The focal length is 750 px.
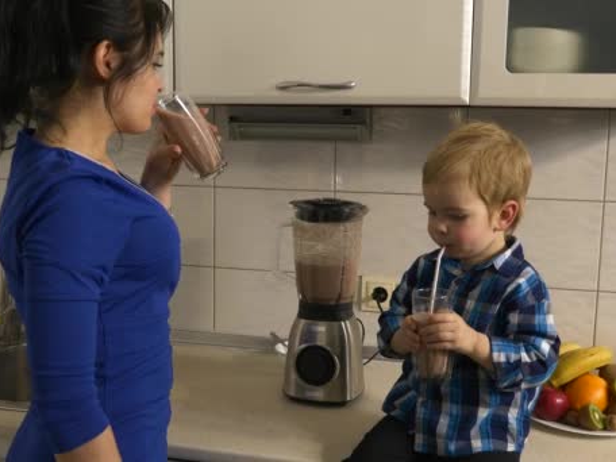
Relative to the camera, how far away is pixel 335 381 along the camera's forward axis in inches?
56.7

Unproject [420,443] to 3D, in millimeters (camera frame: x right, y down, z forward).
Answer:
(182, 343, 1212)

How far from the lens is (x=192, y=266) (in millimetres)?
1848

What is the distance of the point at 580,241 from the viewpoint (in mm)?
1633

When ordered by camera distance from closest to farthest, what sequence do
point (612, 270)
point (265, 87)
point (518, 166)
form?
point (518, 166), point (265, 87), point (612, 270)

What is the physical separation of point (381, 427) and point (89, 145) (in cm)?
69

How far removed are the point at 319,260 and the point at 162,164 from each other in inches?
16.6

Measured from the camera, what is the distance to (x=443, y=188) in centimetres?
112

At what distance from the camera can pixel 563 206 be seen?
163 cm

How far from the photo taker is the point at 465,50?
4.26ft

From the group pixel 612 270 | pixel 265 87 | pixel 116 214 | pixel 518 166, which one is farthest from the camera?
pixel 612 270

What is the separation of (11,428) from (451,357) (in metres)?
0.79

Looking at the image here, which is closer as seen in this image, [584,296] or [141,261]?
[141,261]

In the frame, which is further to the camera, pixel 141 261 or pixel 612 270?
pixel 612 270

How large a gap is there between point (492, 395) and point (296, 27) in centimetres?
72

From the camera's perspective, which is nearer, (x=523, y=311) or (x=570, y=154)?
(x=523, y=311)

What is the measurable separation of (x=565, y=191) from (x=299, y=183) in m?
0.59

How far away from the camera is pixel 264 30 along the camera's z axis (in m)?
1.37

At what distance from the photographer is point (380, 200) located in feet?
5.64

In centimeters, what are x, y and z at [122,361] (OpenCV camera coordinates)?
(-23, 16, 91)

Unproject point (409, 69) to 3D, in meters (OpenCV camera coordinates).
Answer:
(0.18, -0.28, 1.32)

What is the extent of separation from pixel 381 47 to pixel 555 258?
25.6 inches

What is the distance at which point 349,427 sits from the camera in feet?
4.49
